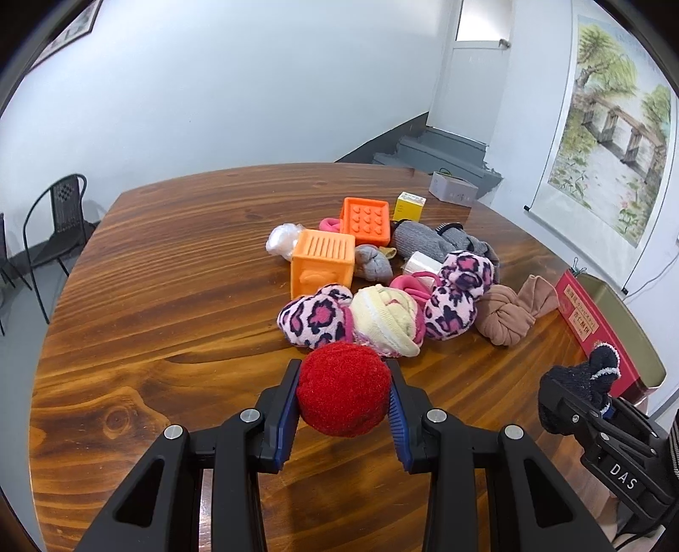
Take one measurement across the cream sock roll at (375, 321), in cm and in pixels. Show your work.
Real span ≈ 4.7 cm
Endpoints: (353, 322), (416, 320)
Apparent span = √((416 - 353)² + (322 - 320)²) = 63 px
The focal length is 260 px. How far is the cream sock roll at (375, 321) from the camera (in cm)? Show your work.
Depth = focal length · real span / apparent span = 260 · 4.7 / 63 = 19.4 cm
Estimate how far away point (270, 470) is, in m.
0.06
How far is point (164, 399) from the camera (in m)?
0.15
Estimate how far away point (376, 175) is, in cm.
67.5
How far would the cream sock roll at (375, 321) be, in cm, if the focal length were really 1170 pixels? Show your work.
Depth = focal length · real span / apparent span = 1170 · 4.7 / 63 = 87.3 cm
